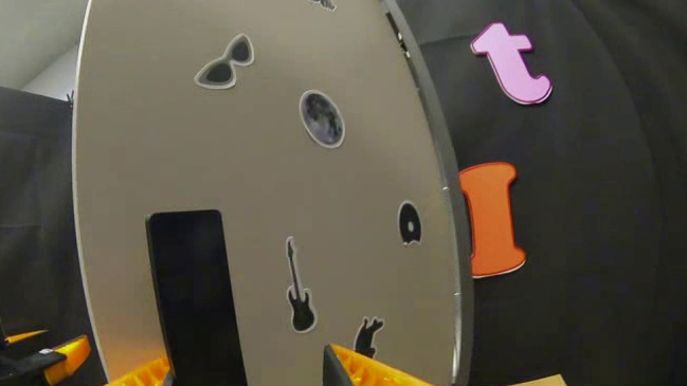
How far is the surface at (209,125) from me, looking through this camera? Approx. 16.1 centimetres
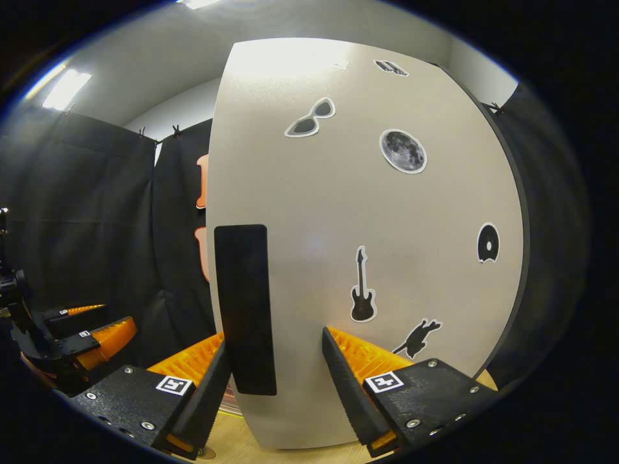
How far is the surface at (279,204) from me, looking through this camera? Approx. 13.6 centimetres
